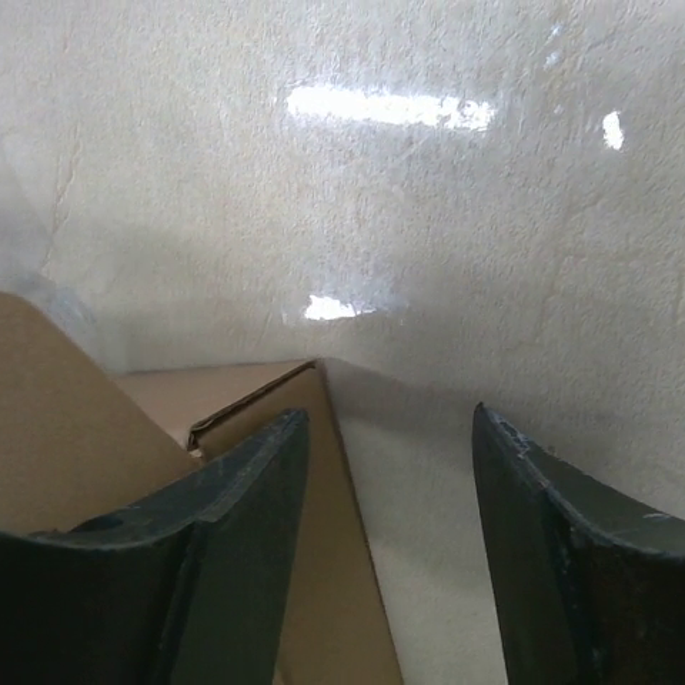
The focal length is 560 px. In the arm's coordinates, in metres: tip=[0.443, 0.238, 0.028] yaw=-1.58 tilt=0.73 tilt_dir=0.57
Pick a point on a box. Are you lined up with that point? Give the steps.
Box: pixel (39, 443)
Going straight down, the gripper lands at: (406, 402)
Error right in the picture ≈ -0.027 m
Error up in the picture ≈ 0.018 m, ignoring height (the point only appears below the landing spot because of the viewpoint)
Picture right, in the arm's axes = (cos(yaw), sin(yaw)) = (cos(-1.58), sin(-1.58)) = (-0.009, -1.000)
Picture up, in the arm's axes = (-sin(yaw), cos(yaw)) = (1.000, -0.009)
Move = error right · picture right + error up · picture up = -0.027 · (-0.009, -1.000) + 0.018 · (1.000, -0.009) = (0.018, 0.027) m
Goal = tip + move = (0.443, 0.238) + (0.018, 0.027) = (0.461, 0.265) m
Length of the move = √(0.018² + 0.027²) = 0.032 m
Lined up (within 0.02 m)? 0.032 ≥ 0.02, so no
